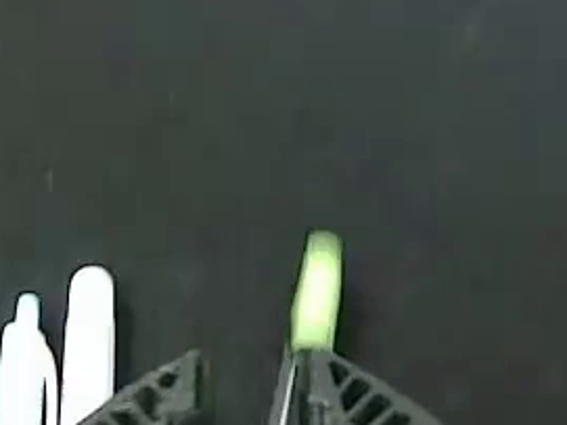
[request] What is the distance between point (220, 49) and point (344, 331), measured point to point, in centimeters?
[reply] 12.0
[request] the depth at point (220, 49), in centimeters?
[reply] 31.9
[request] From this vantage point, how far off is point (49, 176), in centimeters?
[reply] 28.4
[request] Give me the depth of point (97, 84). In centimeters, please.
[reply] 30.9
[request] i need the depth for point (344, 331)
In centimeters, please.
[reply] 24.5
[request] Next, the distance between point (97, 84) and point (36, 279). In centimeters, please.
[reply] 7.8
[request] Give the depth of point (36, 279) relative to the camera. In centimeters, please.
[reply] 25.9
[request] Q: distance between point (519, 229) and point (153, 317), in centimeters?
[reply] 10.4
